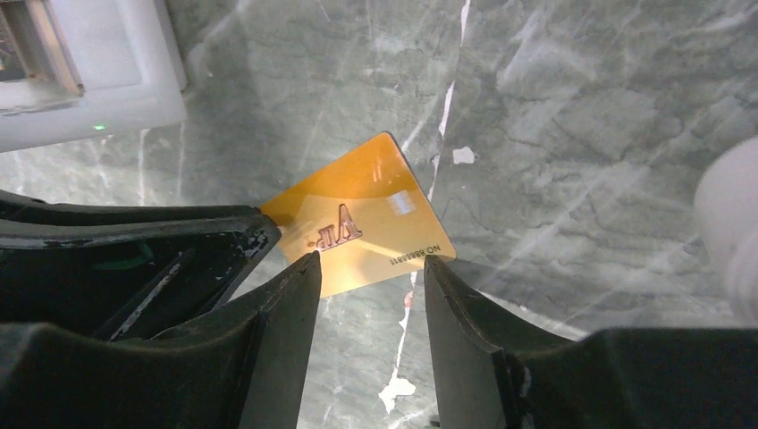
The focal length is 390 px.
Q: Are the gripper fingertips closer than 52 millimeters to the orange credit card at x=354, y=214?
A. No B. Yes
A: B
